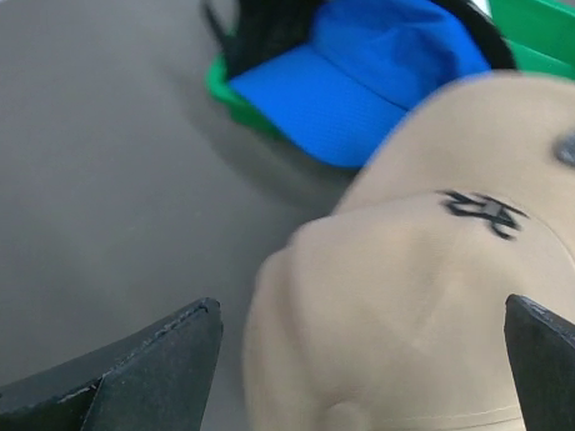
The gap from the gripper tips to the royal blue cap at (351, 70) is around 30.9 centimetres.
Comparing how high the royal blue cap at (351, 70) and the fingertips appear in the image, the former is higher.
